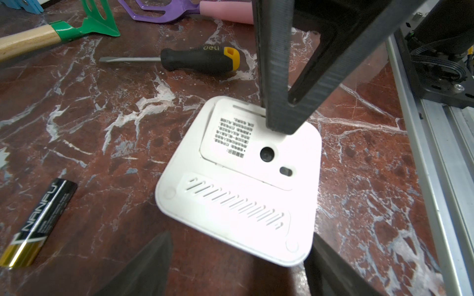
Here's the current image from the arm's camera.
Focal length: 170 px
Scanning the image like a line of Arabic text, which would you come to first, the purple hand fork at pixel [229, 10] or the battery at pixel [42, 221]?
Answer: the purple hand fork
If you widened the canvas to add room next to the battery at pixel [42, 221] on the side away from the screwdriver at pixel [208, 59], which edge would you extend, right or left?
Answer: left
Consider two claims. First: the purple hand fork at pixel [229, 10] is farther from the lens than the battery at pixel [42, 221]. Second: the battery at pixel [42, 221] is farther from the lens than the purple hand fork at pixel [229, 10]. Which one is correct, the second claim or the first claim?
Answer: the first claim
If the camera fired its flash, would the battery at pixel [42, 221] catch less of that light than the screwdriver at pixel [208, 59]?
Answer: no
